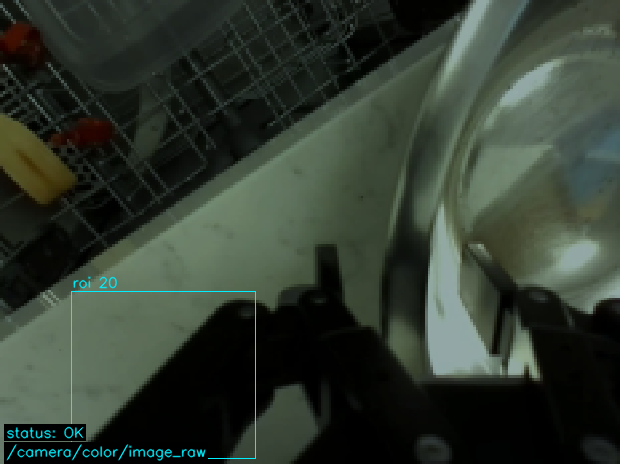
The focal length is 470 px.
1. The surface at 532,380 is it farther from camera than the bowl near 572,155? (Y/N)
N.
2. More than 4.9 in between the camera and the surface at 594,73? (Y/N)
Y.
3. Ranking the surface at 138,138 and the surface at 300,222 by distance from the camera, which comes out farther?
The surface at 138,138.
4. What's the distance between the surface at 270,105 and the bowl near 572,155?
About 15.1 in.
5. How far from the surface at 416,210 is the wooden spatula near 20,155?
About 20.9 in.
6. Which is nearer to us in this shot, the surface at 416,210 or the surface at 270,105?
The surface at 416,210.
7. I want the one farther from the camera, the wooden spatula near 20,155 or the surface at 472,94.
The wooden spatula near 20,155.
